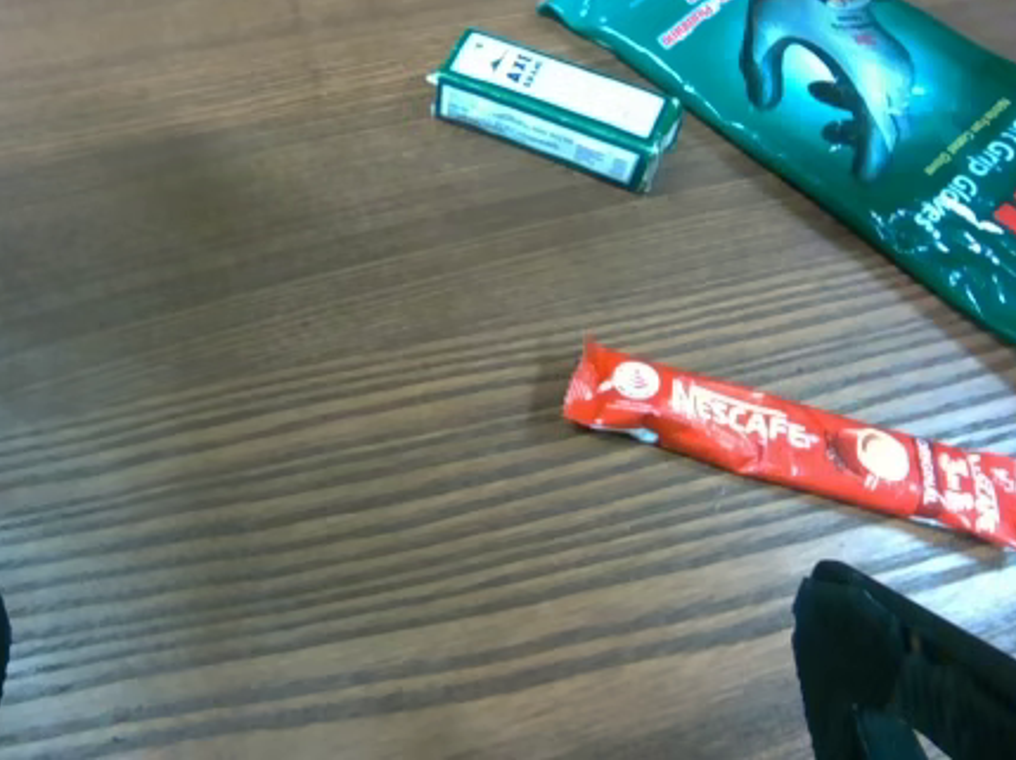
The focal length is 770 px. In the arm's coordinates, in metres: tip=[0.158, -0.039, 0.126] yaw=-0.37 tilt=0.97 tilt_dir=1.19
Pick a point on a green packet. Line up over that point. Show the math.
Green packet: pixel (979, 169)
Spot straight below the gripper: (391, 696)
Error right in the image ≈ 0.229 m
Error up in the image ≈ 0.191 m
Image right, in the arm's axes = (cos(yaw), sin(yaw)) = (cos(-0.37), sin(-0.37)) = (0.932, -0.362)
Image up, in the arm's axes = (-sin(yaw), cos(yaw)) = (0.362, 0.932)
Move = error right * image right + error up * image up = 0.229 * (0.932, -0.362) + 0.191 * (0.362, 0.932) = (0.283, 0.095) m
New position = tip + move = (0.158, -0.039) + (0.283, 0.095) = (0.441, 0.056) m
Length of the move = sqrt(0.283^2 + 0.095^2) = 0.299 m
Lined up to begin with (within 0.02 m)? 0.299 >= 0.02, so no
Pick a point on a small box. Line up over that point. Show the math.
Small box: pixel (531, 98)
Spot straight below the gripper: (391, 696)
Error right in the image ≈ 0.050 m
Error up in the image ≈ 0.211 m
Image right, in the arm's axes = (cos(yaw), sin(yaw)) = (cos(-0.37), sin(-0.37)) = (0.932, -0.362)
Image up, in the arm's axes = (-sin(yaw), cos(yaw)) = (0.362, 0.932)
Move = error right * image right + error up * image up = 0.050 * (0.932, -0.362) + 0.211 * (0.362, 0.932) = (0.123, 0.179) m
New position = tip + move = (0.158, -0.039) + (0.123, 0.179) = (0.281, 0.140) m
Length of the move = sqrt(0.123^2 + 0.179^2) = 0.217 m
Lined up to begin with (within 0.02 m)? 0.217 >= 0.02, so no
